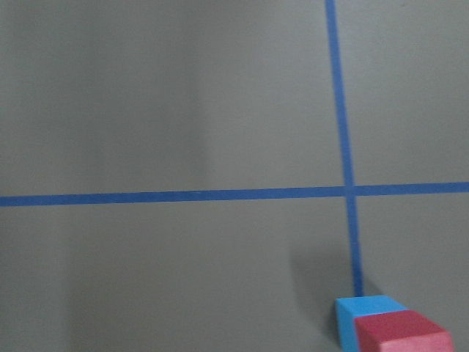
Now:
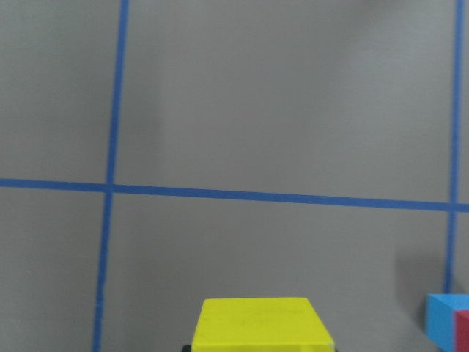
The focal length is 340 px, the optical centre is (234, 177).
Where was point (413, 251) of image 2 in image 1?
[311, 249]
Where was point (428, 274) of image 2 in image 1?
[332, 274]
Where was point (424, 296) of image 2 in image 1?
[333, 302]
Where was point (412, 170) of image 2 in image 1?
[296, 153]
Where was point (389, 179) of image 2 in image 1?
[271, 166]
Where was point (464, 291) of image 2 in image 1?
[379, 291]
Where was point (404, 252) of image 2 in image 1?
[300, 251]
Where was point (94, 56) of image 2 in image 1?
out of view
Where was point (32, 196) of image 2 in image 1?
out of view
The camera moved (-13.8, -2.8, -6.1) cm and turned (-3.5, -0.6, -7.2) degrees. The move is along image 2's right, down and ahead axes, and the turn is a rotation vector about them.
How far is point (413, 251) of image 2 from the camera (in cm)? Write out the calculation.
Match in image 1: (311, 249)
Lens distortion: small
Without the rotation = (311, 249) rotated by (3.5, 0.6, 7.2) degrees = (306, 237)
Disparity in x = 306 - 413 = -107 px
Pixels from centre = 306 - 234 = 72 px
Depth = (focal length · move right - pixels from centre · move ahead) / disparity = (340 · (-13.8) - 72 · (-6.1)) / (-107) = (-4692 - (-439.2)) / (-107) = -4252.8 / (-107) = 39.7 cm
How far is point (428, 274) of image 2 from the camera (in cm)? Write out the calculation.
Match in image 1: (332, 274)
Lens distortion: small
Without the rotation = (332, 274) rotated by (3.5, 0.6, 7.2) degrees = (323, 264)
Disparity in x = 323 - 428 = -105 px
Pixels from centre = 323 - 234 = 89 px
Depth = (focal length · move right - pixels from centre · move ahead) / disparity = (340 · (-13.8) - 89 · (-6.1)) / (-105) = (-4692 - (-542.9)) / (-105) = -4149.1 / (-105) = 39.5 cm
